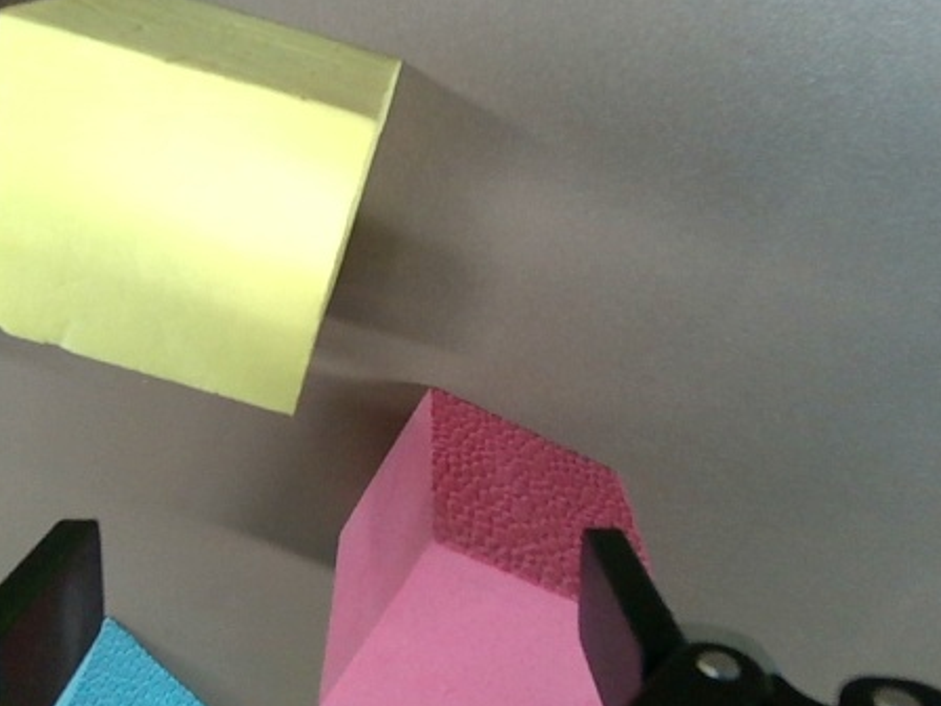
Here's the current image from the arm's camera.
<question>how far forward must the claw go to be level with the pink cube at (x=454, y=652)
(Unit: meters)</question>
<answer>0.012 m</answer>
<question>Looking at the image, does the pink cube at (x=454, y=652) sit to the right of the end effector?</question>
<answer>yes</answer>
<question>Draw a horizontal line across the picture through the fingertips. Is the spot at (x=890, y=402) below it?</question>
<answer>no</answer>
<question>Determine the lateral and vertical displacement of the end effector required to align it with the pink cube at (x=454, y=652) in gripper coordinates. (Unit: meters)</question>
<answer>0.024 m to the right, then 0.025 m down</answer>
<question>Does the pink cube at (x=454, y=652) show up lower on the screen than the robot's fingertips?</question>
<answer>yes</answer>
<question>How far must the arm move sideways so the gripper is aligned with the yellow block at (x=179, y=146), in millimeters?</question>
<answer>25 mm to the left</answer>
